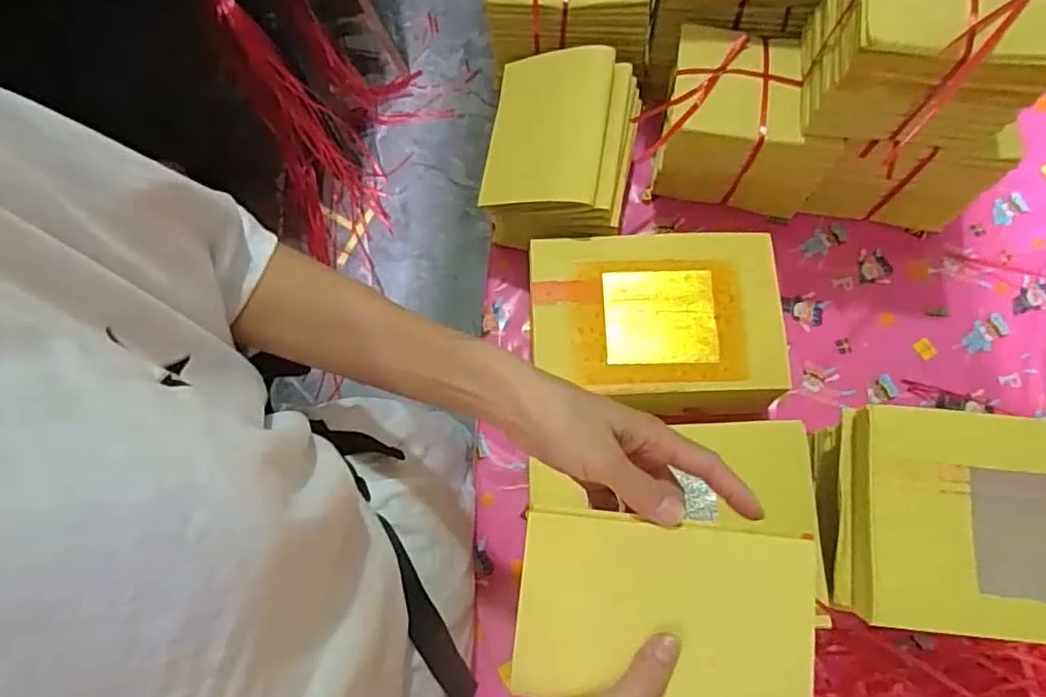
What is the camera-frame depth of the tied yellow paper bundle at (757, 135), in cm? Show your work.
Opposite edges: (663, 117), (841, 147)
Physical size across the line of sight ≈ 18.8 cm
Size in the image = √((841 - 663)² + (147 - 117)²) = 181 px
Focal length ≈ 620 px
Depth = focal length × physical size / size in the image = 620 × 18.8 / 181 = 64.4 cm
